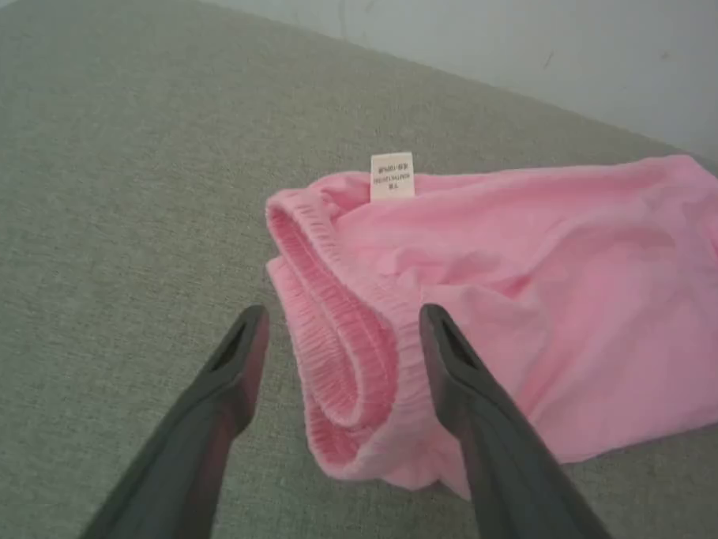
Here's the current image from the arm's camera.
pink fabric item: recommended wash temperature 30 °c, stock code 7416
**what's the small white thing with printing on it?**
a fabric label

**i need the depth for the spot at pixel (x=338, y=342)
(Unit: centimeters)**
Roughly 14.1 cm from the viewpoint.

**Could you work out the distance between the spot at (x=645, y=486) and the spot at pixel (x=338, y=342), in centimeters?**
Close to 15.9 cm.

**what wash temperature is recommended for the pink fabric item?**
30 °c

**If you stretched a string from the spot at (x=261, y=149) straight to the spot at (x=477, y=109), how long would it be, in centimeters?**
Around 19.5 cm.

**Depth to the spot at (x=645, y=486), please. (Unit: centimeters)**
The spot at (x=645, y=486) sits about 17.4 cm away.

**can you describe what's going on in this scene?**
a piece of pink clothing lies loosely bunched on a grey-green surface, with a small white label sticking out along its top edge. two dark gripper fingers reach in from the bottom, one on either side of its folded, open end. a pale, plain area shows in the upper right corner.

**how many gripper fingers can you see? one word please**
two

